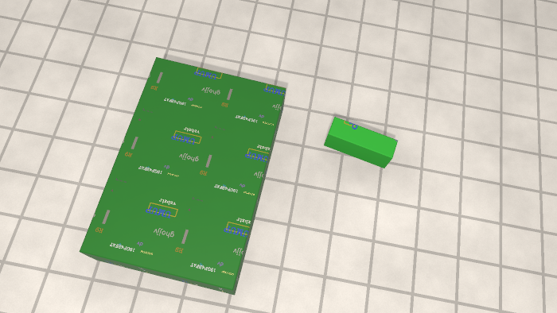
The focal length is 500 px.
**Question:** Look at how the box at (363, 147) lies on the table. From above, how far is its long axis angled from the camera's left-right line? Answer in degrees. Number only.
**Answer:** 21

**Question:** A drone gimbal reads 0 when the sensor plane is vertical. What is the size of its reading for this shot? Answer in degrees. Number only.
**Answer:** 70

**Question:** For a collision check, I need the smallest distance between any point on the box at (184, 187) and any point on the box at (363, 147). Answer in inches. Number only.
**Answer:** 1.8

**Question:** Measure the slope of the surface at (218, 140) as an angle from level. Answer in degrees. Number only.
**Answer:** 0

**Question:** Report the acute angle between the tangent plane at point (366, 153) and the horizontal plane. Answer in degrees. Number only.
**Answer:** 90

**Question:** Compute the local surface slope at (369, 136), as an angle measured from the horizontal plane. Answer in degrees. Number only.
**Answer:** 0

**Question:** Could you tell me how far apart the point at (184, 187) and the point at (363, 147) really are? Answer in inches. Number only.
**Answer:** 6.4

